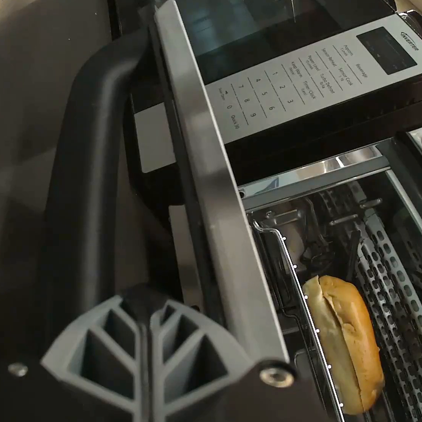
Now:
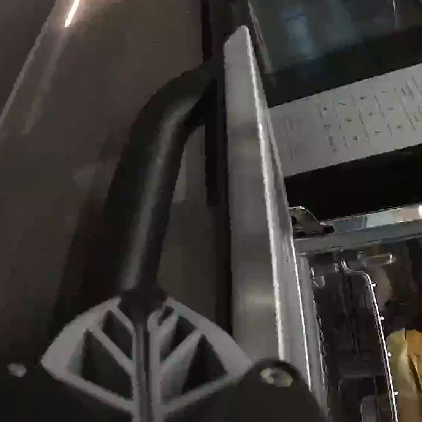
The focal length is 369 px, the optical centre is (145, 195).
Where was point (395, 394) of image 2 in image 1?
[318, 333]
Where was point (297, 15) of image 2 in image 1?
[202, 17]
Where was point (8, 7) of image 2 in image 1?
out of view
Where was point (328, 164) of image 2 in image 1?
[233, 139]
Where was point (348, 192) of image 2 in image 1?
[253, 163]
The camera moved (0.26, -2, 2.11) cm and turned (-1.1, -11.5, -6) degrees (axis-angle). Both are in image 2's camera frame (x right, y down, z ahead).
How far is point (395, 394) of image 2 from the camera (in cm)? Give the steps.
In image 1: (318, 333)
Lens distortion: too large to triangulate
Depth by eye ≈ 21.8 cm
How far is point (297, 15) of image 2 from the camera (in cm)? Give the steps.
In image 1: (202, 17)
Lens distortion: too large to triangulate
Depth by eye ≈ 40.2 cm
